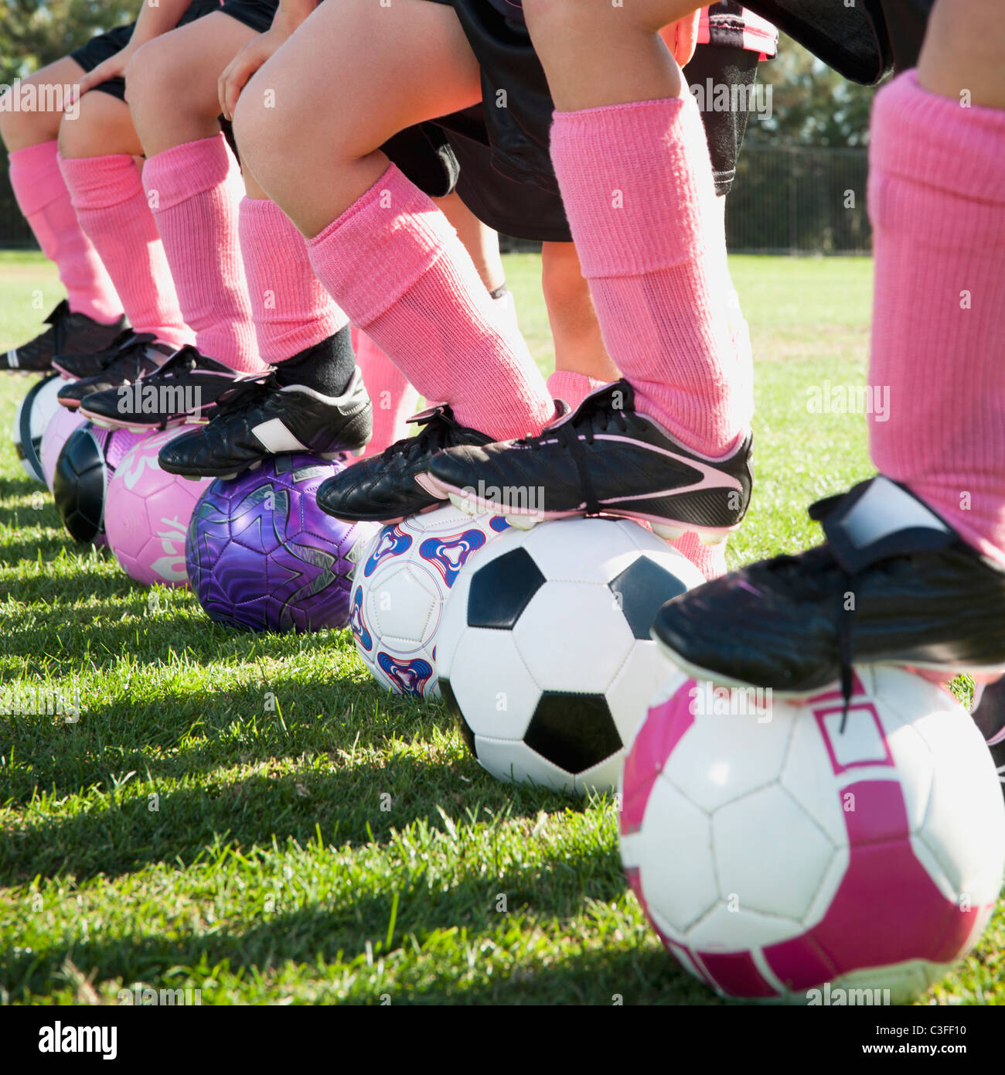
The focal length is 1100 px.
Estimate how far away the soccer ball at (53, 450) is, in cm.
425.8
